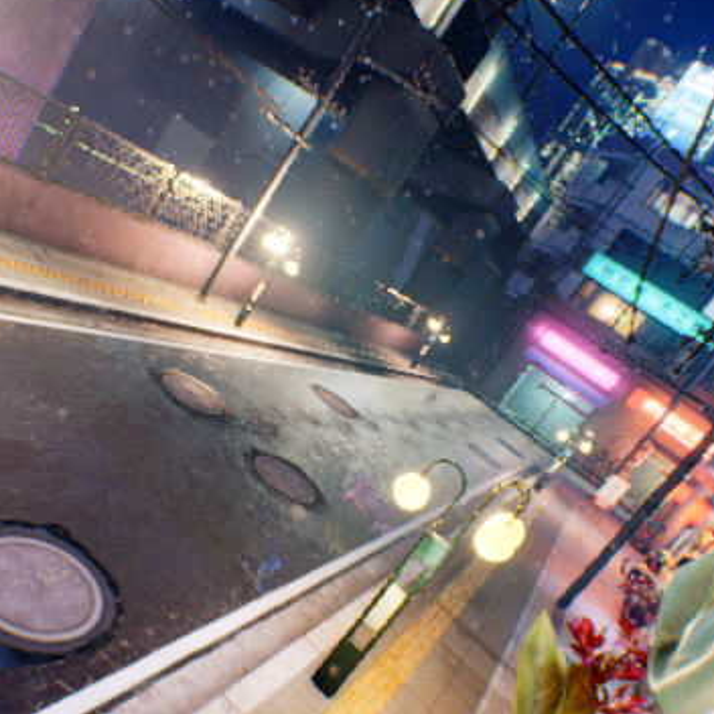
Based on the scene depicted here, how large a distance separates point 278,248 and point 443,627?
9.48 m

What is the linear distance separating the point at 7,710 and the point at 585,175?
1583 inches

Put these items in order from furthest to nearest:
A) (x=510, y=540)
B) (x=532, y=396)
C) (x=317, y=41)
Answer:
(x=532, y=396)
(x=317, y=41)
(x=510, y=540)

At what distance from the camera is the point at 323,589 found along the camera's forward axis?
7.19m

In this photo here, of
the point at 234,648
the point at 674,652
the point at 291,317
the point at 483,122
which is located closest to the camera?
the point at 674,652

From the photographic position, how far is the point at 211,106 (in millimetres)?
28058

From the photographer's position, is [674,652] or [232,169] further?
[232,169]

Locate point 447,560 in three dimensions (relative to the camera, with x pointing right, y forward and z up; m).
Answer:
(1.38, 9.90, -3.19)

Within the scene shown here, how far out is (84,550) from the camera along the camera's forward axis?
528 cm

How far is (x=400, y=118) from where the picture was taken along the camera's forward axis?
2138cm

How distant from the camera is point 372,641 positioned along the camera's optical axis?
5.13m

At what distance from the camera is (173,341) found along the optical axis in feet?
38.6

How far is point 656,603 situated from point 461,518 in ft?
13.8

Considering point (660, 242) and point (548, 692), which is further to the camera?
point (660, 242)

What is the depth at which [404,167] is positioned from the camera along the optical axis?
925 inches

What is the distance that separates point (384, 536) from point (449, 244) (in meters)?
26.3

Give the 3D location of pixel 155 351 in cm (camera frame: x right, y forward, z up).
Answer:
(-339, 1070, 5)

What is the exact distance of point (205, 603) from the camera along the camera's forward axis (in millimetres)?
5665

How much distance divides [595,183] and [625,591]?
93.4ft

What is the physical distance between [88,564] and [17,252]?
6770 mm

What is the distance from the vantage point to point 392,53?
2069 centimetres

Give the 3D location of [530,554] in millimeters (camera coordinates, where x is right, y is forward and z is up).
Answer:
(3536, 13258, -4115)

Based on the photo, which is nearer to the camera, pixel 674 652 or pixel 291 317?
pixel 674 652
